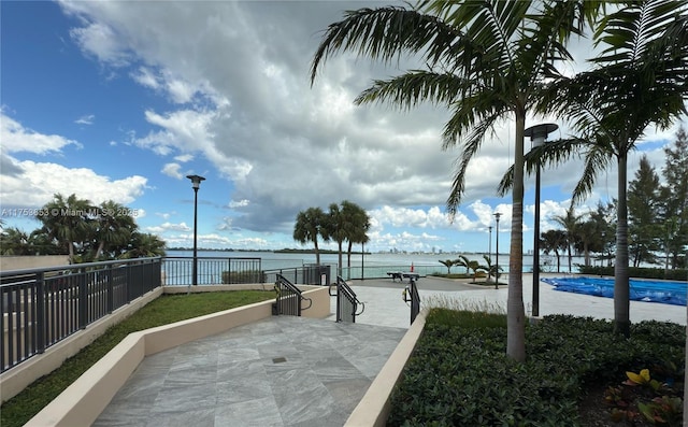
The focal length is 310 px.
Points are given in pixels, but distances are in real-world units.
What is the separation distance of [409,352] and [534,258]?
5.76 m

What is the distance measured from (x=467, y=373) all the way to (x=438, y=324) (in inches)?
100

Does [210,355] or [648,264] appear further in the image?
[648,264]

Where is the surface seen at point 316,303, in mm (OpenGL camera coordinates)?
(-943, -3107, -10820)

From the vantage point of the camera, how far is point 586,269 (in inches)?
1190

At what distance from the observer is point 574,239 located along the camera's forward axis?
4044 cm

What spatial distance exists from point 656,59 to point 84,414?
286 inches

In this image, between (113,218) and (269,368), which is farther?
(113,218)

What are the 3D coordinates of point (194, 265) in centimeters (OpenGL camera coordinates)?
(-505, -174, -1059)

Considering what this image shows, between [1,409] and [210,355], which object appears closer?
[1,409]

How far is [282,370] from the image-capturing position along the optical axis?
4.25m

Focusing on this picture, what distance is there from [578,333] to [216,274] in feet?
34.1

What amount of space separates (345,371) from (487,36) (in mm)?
4606

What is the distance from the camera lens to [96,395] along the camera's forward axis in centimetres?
295

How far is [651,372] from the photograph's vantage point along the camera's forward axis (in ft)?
12.3

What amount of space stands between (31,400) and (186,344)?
2.24 meters

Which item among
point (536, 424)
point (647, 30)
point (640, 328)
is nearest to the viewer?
point (536, 424)

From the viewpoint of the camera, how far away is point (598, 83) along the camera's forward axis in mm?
4820

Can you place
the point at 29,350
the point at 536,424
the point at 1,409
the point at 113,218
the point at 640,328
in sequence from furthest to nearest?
the point at 113,218
the point at 640,328
the point at 29,350
the point at 1,409
the point at 536,424

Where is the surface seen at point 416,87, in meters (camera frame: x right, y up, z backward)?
(1.00, 1.73, -4.33)

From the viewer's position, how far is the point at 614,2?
3.27 meters

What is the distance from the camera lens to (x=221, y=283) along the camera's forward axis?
37.5ft

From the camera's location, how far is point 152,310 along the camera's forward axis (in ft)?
23.9
